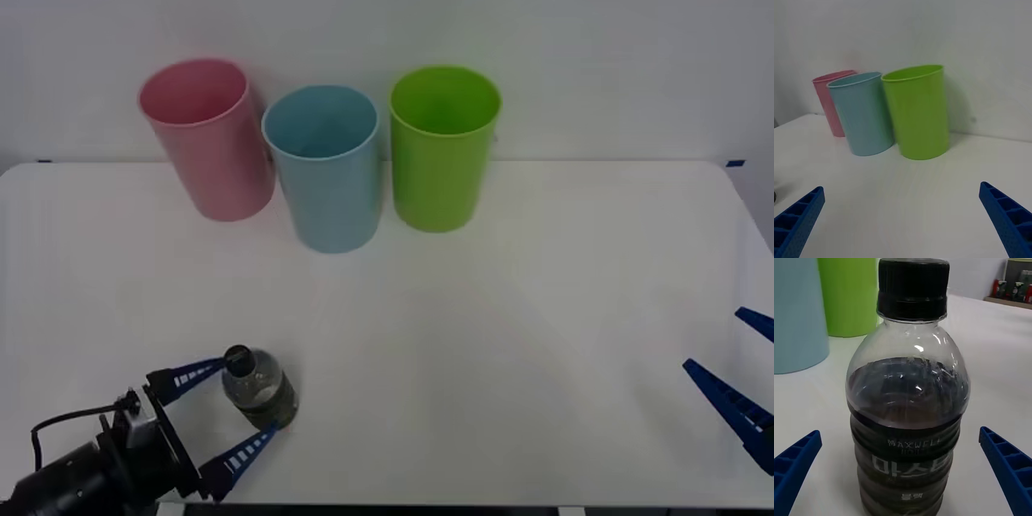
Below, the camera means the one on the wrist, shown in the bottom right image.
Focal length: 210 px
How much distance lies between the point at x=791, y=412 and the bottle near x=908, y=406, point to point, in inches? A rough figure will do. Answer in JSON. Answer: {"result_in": 9}
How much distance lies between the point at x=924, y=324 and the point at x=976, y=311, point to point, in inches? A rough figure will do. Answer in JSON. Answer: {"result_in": 27}
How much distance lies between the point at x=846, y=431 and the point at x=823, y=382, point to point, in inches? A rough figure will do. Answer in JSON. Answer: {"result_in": 5}
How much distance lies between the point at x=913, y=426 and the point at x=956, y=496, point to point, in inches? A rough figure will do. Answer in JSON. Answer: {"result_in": 5}
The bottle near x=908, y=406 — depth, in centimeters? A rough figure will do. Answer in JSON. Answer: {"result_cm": 9}
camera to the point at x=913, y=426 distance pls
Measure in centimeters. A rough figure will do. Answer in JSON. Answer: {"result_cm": 10}
